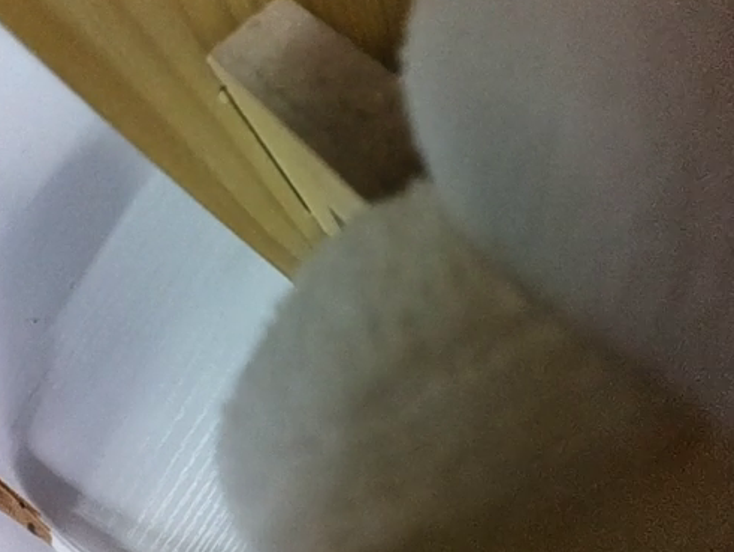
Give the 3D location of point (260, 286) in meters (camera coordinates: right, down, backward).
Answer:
(-0.030, 0.003, -0.143)

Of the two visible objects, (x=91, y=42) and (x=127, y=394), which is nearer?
(x=91, y=42)

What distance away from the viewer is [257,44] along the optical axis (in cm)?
4.2

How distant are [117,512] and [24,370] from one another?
0.196ft

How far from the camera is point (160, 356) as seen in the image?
0.467 ft

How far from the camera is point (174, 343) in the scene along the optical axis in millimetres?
143

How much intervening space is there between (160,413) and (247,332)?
3.6 cm

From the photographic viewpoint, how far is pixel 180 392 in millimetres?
139

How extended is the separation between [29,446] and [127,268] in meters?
0.07

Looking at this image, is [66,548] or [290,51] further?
[66,548]

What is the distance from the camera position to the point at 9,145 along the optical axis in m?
0.17

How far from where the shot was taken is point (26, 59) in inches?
7.45

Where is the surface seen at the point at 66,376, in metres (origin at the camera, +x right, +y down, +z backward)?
(-0.097, 0.033, -0.145)

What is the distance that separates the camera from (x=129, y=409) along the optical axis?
0.14 metres

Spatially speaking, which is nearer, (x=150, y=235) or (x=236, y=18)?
(x=236, y=18)

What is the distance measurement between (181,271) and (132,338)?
0.03 meters

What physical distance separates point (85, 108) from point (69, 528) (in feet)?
0.50

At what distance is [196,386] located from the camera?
0.14m

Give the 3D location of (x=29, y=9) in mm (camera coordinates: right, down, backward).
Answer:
(-25, -20, -29)

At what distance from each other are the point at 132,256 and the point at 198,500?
78mm

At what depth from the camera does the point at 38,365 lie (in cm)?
14.8
